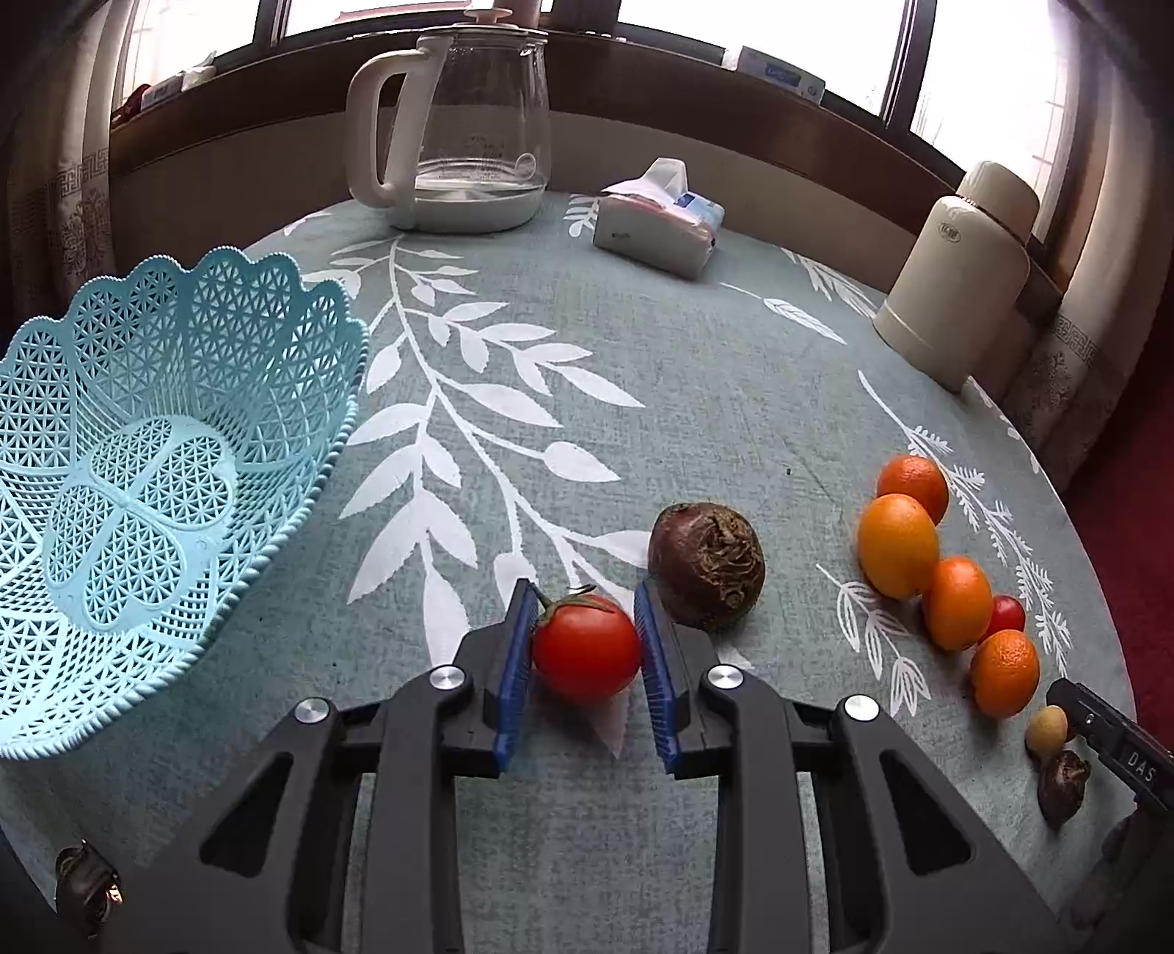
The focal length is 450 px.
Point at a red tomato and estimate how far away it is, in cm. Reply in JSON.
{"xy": [585, 650], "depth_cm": 9.6}
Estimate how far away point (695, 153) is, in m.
0.45
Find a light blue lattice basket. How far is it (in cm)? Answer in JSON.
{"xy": [202, 432], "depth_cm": 13.6}
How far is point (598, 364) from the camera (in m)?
0.21
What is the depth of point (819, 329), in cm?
31.0
